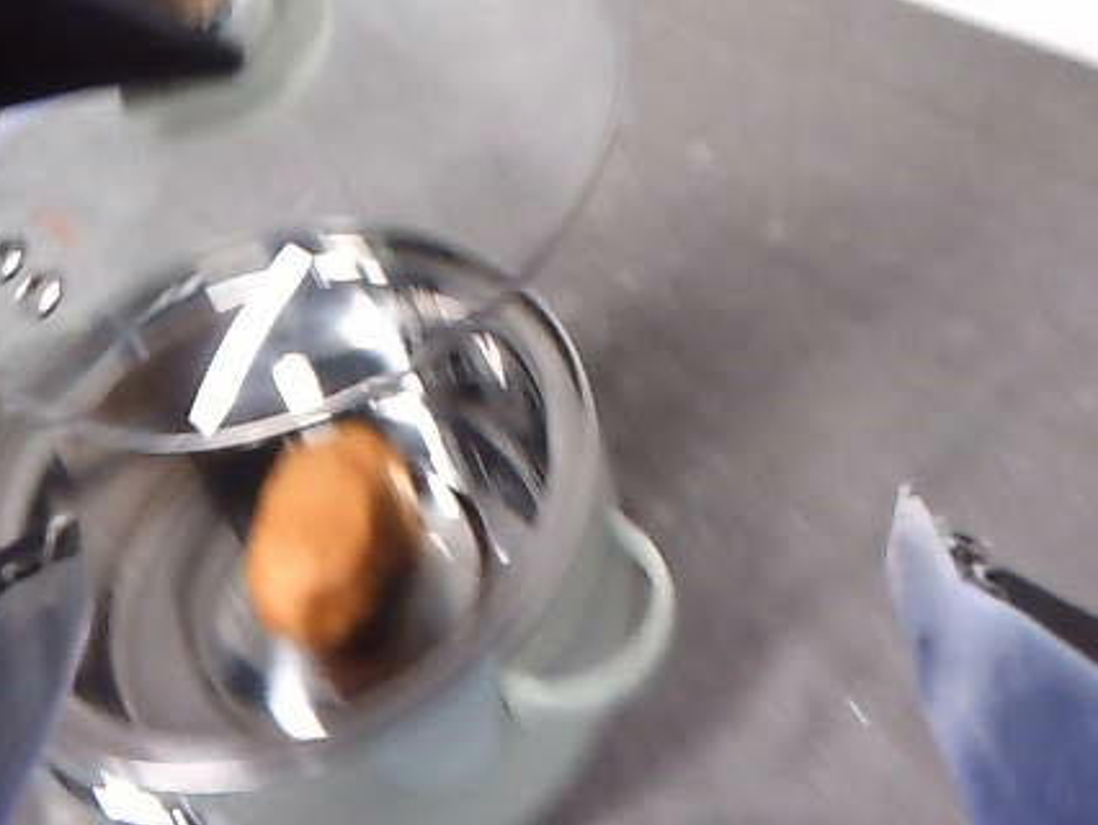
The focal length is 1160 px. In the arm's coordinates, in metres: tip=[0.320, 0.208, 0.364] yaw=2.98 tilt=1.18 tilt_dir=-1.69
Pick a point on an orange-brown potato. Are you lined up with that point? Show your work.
Orange-brown potato: pixel (328, 532)
Going straight down, the gripper lands: below the picture
Gap right in the picture ≈ -0.085 m
Gap up in the picture ≈ 0.183 m
Picture right, in the arm's axes = (cos(yaw), sin(yaw)) = (cos(2.98), sin(2.98)) = (-0.987, 0.161)
Picture up, in the arm's axes = (-sin(yaw), cos(yaw)) = (-0.161, -0.987)
Move = gap right · picture right + gap up · picture up = -0.085 · (-0.987, 0.161) + 0.183 · (-0.161, -0.987) = (0.054, -0.194) m
Target = tip + move = (0.320, 0.208) + (0.054, -0.194) = (0.374, 0.014) m
Length of the move = √(0.054² + (-0.194)²) = 0.201 m
Lined up (within 0.02 m)? 0.201 ≥ 0.02, so no
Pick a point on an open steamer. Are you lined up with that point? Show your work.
Open steamer: pixel (431, 746)
Going straight down, the gripper lands: below the picture
Gap right in the picture ≈ -0.042 m
Gap up in the picture ≈ 0.096 m
Picture right, in the arm's axes = (cos(yaw), sin(yaw)) = (cos(2.98), sin(2.98)) = (-0.987, 0.161)
Picture up, in the arm's axes = (-sin(yaw), cos(yaw)) = (-0.161, -0.987)
Move = gap right · picture right + gap up · picture up = -0.042 · (-0.987, 0.161) + 0.096 · (-0.161, -0.987) = (0.026, -0.102) m
Target = tip + move = (0.320, 0.208) + (0.026, -0.102) = (0.346, 0.106) m
Length of the move = √(0.026² + (-0.102)²) = 0.105 m
Lined up (within 0.02 m)? 0.105 ≥ 0.02, so no
